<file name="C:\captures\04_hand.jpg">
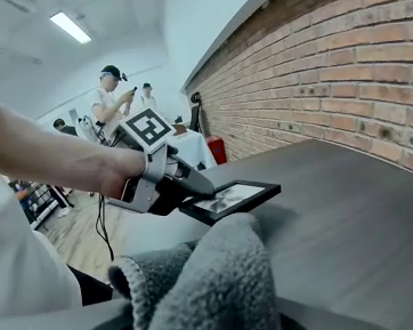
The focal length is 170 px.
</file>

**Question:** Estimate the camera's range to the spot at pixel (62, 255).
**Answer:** 152.8 cm

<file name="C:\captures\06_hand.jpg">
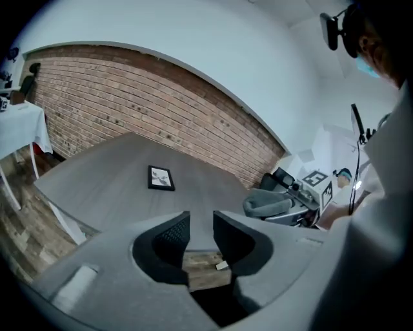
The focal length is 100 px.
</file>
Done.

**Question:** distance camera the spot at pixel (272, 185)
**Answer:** 118.5 cm

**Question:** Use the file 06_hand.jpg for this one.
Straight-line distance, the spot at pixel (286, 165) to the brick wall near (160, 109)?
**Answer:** 174.7 cm

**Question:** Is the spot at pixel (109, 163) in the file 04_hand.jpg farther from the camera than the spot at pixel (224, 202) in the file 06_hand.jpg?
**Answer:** No

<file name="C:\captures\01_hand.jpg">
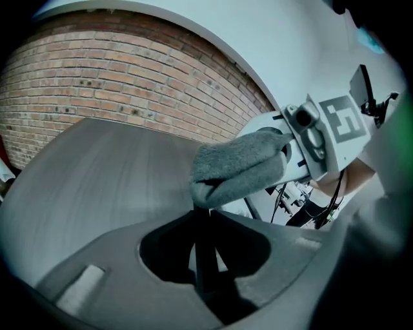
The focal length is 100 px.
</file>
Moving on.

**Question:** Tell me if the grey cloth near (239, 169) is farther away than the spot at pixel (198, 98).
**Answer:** No

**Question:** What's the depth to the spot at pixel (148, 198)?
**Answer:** 23.7 cm

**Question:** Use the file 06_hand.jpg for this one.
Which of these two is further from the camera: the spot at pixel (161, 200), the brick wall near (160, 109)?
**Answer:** The brick wall near (160, 109)

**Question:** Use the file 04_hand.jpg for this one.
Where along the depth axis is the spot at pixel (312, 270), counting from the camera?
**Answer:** 19.2 cm

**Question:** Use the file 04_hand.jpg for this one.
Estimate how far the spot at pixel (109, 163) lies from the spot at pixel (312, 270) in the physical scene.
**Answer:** 32.8 cm

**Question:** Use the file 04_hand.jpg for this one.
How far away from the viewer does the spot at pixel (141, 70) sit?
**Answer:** 356.7 cm

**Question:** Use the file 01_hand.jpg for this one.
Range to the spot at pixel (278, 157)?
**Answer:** 8.5 cm

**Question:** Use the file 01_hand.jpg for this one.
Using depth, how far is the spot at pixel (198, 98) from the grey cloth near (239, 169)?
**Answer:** 70.4 cm

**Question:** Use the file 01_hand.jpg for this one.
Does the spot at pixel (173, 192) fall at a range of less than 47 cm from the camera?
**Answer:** Yes

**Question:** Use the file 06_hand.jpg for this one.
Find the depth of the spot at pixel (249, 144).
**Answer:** 108.3 cm

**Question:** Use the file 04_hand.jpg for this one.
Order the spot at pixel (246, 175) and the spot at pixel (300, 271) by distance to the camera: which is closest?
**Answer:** The spot at pixel (300, 271)

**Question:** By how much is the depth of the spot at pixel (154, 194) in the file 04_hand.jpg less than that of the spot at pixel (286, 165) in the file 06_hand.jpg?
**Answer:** 96.8 cm

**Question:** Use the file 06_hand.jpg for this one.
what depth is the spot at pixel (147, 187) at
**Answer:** 33.9 cm

